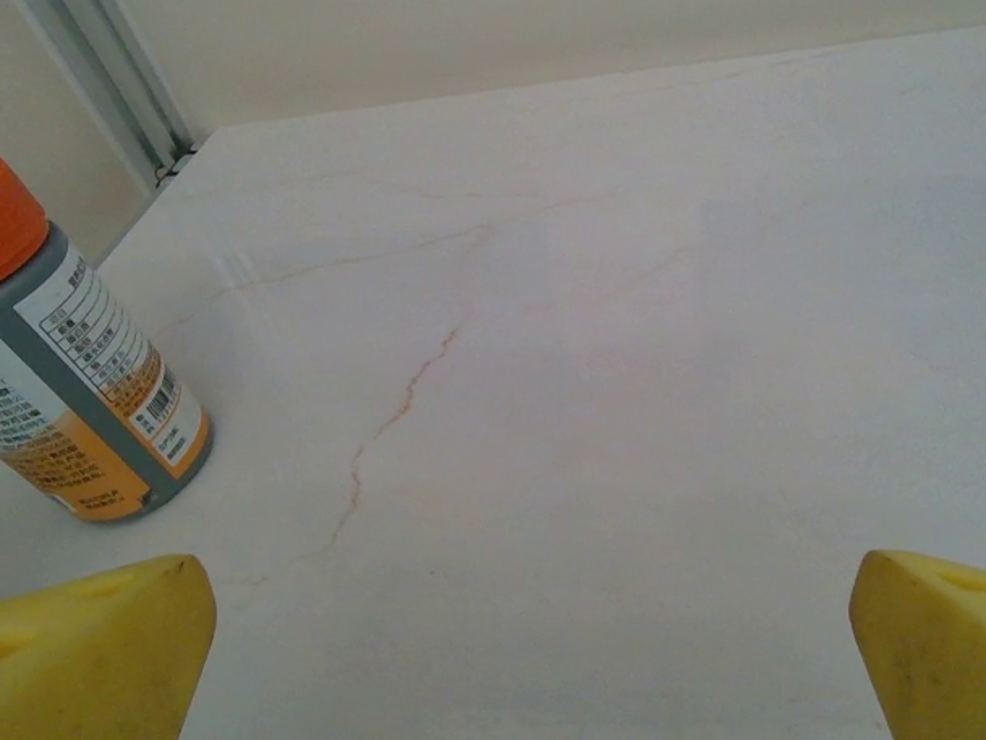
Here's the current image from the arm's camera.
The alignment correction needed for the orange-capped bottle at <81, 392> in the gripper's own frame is 13 cm to the left and 2 cm down.
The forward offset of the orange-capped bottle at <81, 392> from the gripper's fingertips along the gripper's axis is 9 cm.
